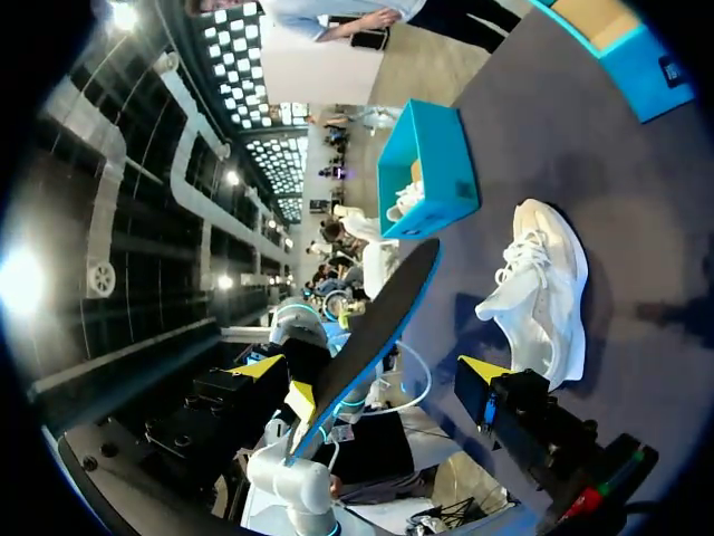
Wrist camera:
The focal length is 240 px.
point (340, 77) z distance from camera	387.0 cm
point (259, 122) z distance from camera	546.3 cm
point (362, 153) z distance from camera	529.7 cm
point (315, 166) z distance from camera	667.9 cm
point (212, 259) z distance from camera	560.3 cm
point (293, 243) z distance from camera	734.8 cm
